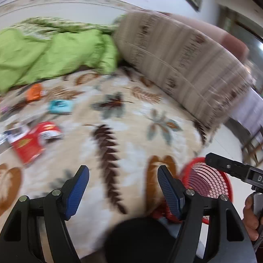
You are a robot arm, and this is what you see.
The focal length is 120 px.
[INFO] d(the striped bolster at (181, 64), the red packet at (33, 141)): 585 millimeters.
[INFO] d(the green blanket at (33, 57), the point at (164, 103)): 662 millimeters.
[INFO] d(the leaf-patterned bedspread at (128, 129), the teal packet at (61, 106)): 214 millimeters.
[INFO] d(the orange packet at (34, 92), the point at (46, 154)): 259 millimeters.
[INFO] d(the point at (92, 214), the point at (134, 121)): 280 millimeters.
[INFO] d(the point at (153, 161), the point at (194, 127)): 265 millimeters.
